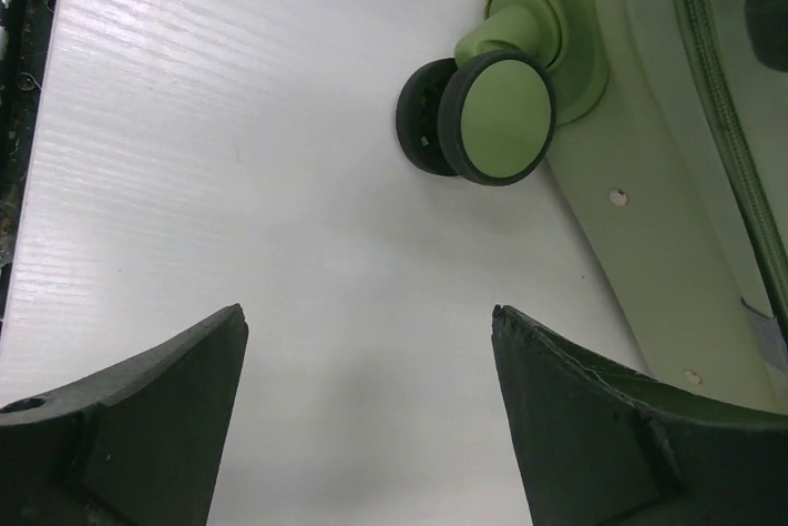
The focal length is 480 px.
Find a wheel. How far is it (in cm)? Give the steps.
Position in the image: (497, 121)
Edge pixels: (497, 50), (497, 185)
Size in the image = 185 - 50 = 135 px
Real size ≈ 5.3 cm
Depth = focal length * real size / size in the image = 480 * 5.3 / 135 = 18.8 cm
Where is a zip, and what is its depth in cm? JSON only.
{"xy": [774, 256], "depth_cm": 17.0}
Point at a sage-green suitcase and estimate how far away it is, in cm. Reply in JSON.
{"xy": [614, 81], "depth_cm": 18.4}
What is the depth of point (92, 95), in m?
0.180
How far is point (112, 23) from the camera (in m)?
0.180
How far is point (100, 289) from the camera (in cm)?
18.7
